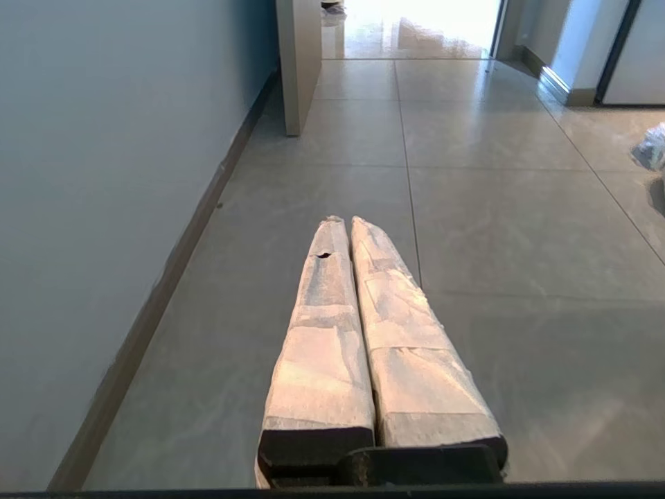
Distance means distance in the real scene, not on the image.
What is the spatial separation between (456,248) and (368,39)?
6.822 feet

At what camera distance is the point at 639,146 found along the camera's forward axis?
1.662 m

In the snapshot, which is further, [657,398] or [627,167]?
[627,167]

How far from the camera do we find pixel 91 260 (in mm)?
744

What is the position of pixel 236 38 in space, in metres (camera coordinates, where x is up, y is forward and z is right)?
(0.734, 1.566, -0.338)

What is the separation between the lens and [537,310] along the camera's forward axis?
104.7 centimetres

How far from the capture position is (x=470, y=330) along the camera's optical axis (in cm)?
99.6

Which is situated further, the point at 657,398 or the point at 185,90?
the point at 185,90

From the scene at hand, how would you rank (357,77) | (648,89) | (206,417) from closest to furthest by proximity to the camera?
1. (206,417)
2. (648,89)
3. (357,77)

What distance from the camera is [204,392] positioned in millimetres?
860

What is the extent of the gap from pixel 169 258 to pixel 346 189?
61.6 cm

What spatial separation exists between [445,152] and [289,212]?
65.7 centimetres

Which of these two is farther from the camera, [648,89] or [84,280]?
[648,89]

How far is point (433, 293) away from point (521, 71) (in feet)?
5.783

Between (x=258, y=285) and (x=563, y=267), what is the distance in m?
0.764

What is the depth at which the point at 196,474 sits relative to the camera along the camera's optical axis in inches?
28.97

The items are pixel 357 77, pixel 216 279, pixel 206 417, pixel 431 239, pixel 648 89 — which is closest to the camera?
pixel 206 417

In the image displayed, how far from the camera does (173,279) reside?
106.9cm

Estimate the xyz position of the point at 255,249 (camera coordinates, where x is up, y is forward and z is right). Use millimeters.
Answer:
(-2, 1212, -210)

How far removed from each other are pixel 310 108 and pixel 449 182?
79.6 centimetres

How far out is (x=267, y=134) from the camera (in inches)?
70.27

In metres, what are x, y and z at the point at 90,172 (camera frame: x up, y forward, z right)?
(0.127, 0.730, -0.404)

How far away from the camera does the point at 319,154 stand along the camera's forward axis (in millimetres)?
1645
